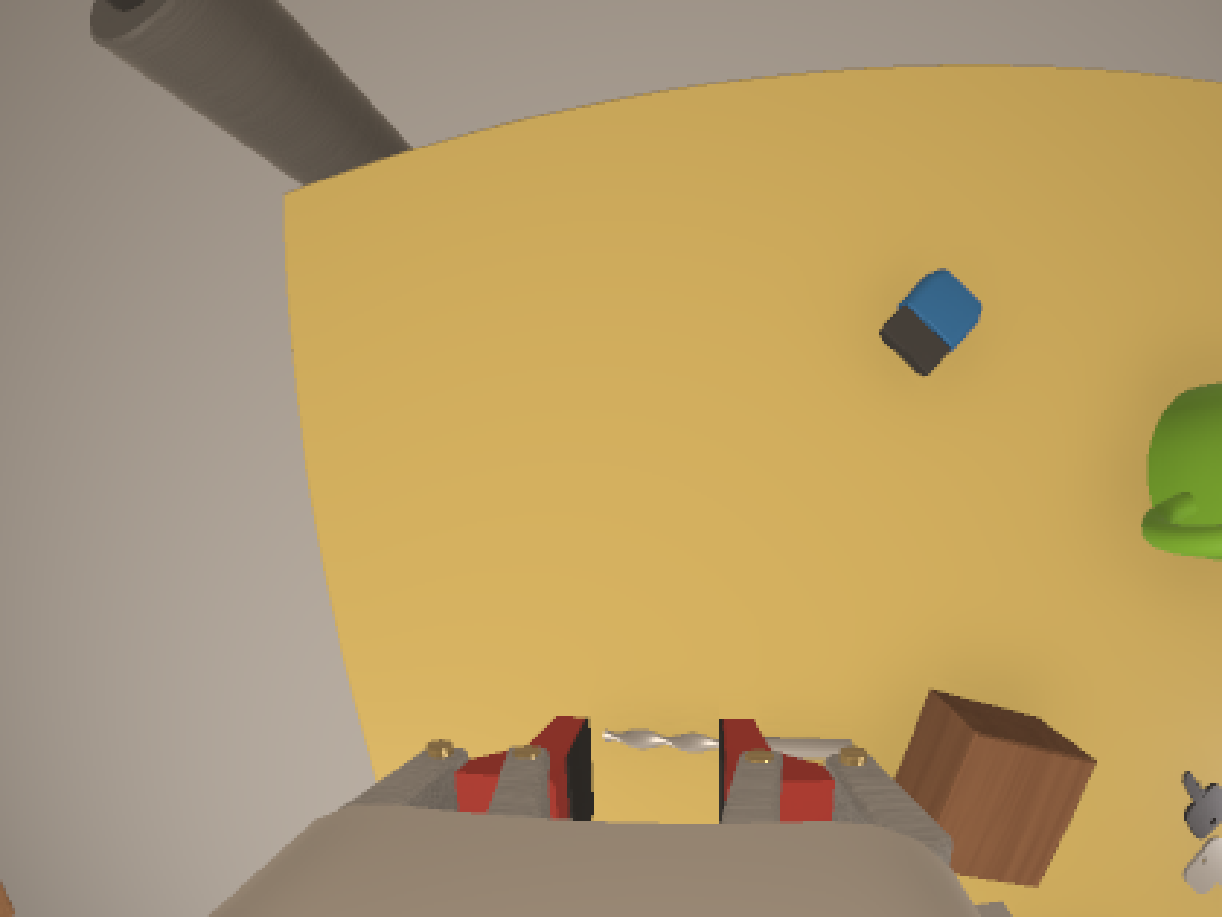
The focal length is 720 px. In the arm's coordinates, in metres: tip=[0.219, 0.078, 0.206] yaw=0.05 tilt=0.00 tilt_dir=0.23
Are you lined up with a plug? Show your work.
Plug: at (932, 321)
Spot straight below the gripper: (676, 631)
Offset right in the picture ≈ 0.093 m
Offset up in the picture ≈ 0.113 m
Picture right, in the arm's axes = (cos(yaw), sin(yaw)) = (cos(0.05), sin(0.05)) = (0.999, 0.050)
Picture up, in the arm's axes = (-sin(yaw), cos(yaw)) = (-0.050, 0.999)
Move = offset right · picture right + offset up · picture up = 0.093 · (0.999, 0.050) + 0.113 · (-0.050, 0.999) = (0.087, 0.118) m
Goal = tip + move = (0.219, 0.078) + (0.087, 0.118) = (0.306, 0.196) m
Length of the move = √(0.087² + 0.118²) = 0.147 m
Lined up (within 0.02 m)? 0.147 ≥ 0.02, so no
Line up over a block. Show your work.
Block: at (993, 784)
Spot straight below the gripper: (676, 631)
Offset right in the picture ≈ 0.107 m
Offset up in the picture ≈ -0.044 m
Picture right, in the arm's axes = (cos(yaw), sin(yaw)) = (cos(0.05), sin(0.05)) = (0.999, 0.050)
Picture up, in the arm's axes = (-sin(yaw), cos(yaw)) = (-0.050, 0.999)
Move = offset right · picture right + offset up · picture up = 0.107 · (0.999, 0.050) + (-0.044) · (-0.050, 0.999) = (0.109, -0.039) m
Goal = tip + move = (0.219, 0.078) + (0.109, -0.039) = (0.328, 0.039) m
Length of the move = √(0.109² + (-0.039)²) = 0.116 m
Lined up to begin with (within 0.02 m)? 0.116 ≥ 0.02, so no
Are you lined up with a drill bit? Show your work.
Drill bit: at (708, 743)
Spot straight below the gripper: (676, 631)
Offset right in the picture ≈ 0.012 m
Offset up in the picture ≈ -0.043 m
Picture right, in the arm's axes = (cos(yaw), sin(yaw)) = (cos(0.05), sin(0.05)) = (0.999, 0.050)
Picture up, in the arm's axes = (-sin(yaw), cos(yaw)) = (-0.050, 0.999)
Move = offset right · picture right + offset up · picture up = 0.012 · (0.999, 0.050) + (-0.043) · (-0.050, 0.999) = (0.014, -0.042) m
Goal = tip + move = (0.219, 0.078) + (0.014, -0.042) = (0.233, 0.036) m
Length of the move = √(0.014² + (-0.042)²) = 0.044 m
Lined up (within 0.02 m)? 0.044 ≥ 0.02, so no
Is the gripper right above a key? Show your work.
Key: at (1203, 807)
Spot straight below the gripper: (676, 631)
Offset right in the picture ≈ 0.249 m
Offset up in the picture ≈ -0.098 m
Picture right, in the arm's axes = (cos(yaw), sin(yaw)) = (cos(0.05), sin(0.05)) = (0.999, 0.050)
Picture up, in the arm's axes = (-sin(yaw), cos(yaw)) = (-0.050, 0.999)
Move = offset right · picture right + offset up · picture up = 0.249 · (0.999, 0.050) + (-0.098) · (-0.050, 0.999) = (0.254, -0.085) m
Goal = tip + move = (0.219, 0.078) + (0.254, -0.085) = (0.473, -0.007) m
Length of the move = √(0.254² + (-0.085)²) = 0.268 m
Lined up (within 0.02 m)? 0.268 ≥ 0.02, so no
